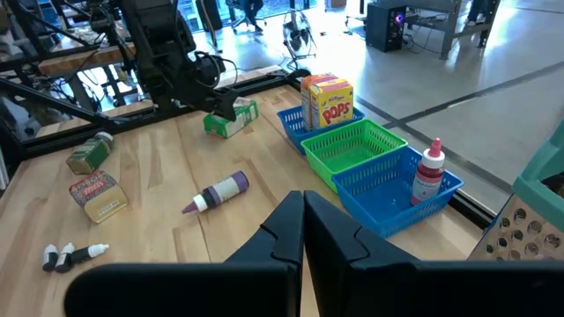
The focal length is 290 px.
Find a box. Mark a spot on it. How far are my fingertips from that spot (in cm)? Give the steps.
Where the fingertips would meet: at (308, 206), depth ≈ 10.9 cm
Box: at (220, 127), depth ≈ 65.6 cm
Ahead = object depth − fingertip depth = 65.6 − 10.9 = 54.7 cm
Right of the fingertips ≈ -14.7 cm
Down from the fingertips ≈ -8.8 cm
Total distance = √(ahead² + right² + down²) = √(54.7² + (-14.7)² + (-8.8)²) = 57.3 cm
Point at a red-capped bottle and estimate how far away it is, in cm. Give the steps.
Location: (429, 174)
Edge pixels: (417, 169), (442, 175)
Size in the image = √((442 − 417)² + (175 − 169)²) = 26 px
True size ≈ 3.3 cm
Depth = focal length × true size ÷ size in the image = 290 × 3.3 ÷ 26 = 36.8 cm
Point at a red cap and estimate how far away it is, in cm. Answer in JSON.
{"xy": [435, 146], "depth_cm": 37.5}
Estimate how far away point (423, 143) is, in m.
1.919
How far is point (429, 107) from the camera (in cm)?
228.1
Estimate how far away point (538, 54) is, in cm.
282.1
